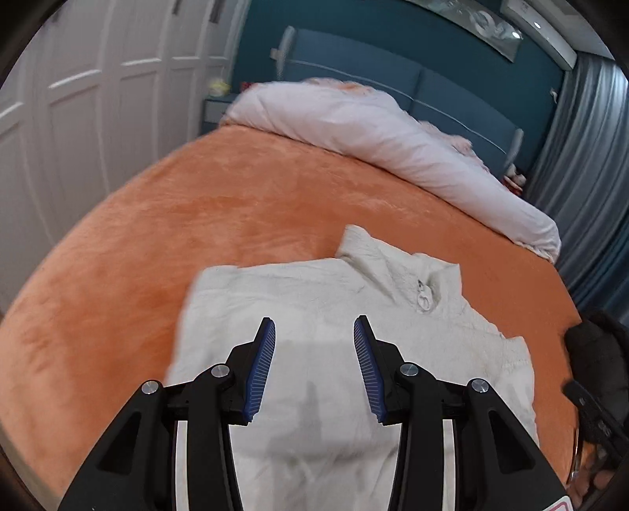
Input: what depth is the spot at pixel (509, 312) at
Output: It's 449 mm away.
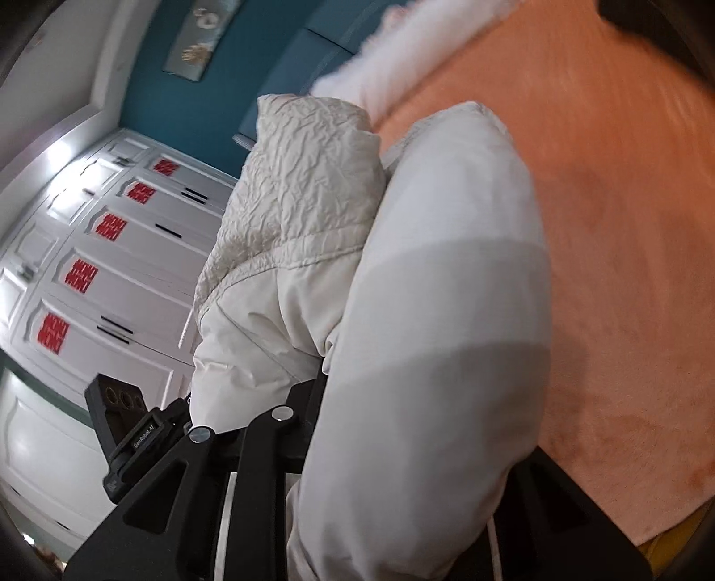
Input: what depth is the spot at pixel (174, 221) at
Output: It's 1564 mm away.
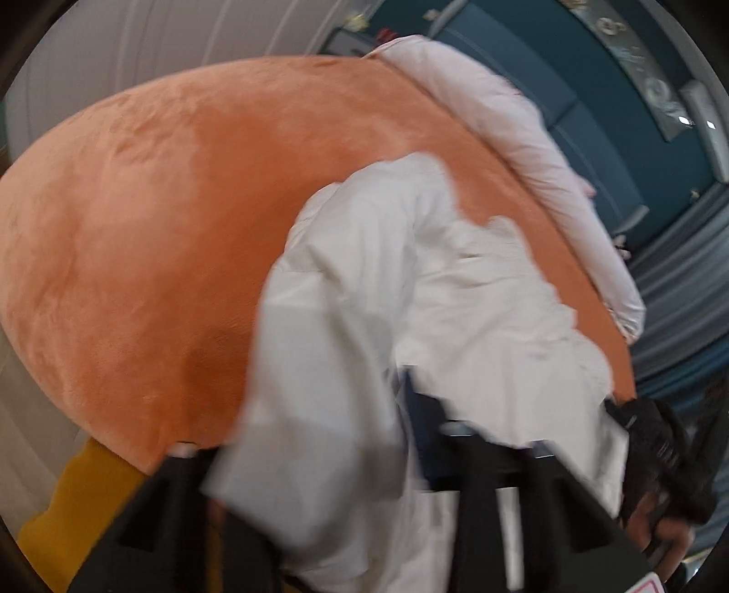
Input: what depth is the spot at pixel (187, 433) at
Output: It's 112 mm away.
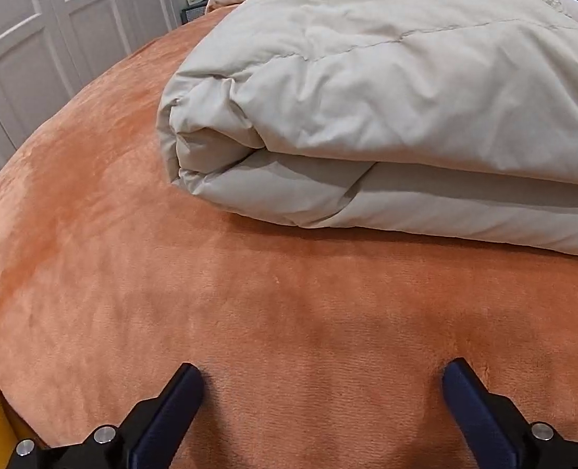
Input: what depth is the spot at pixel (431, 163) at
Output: It's 101 mm away.
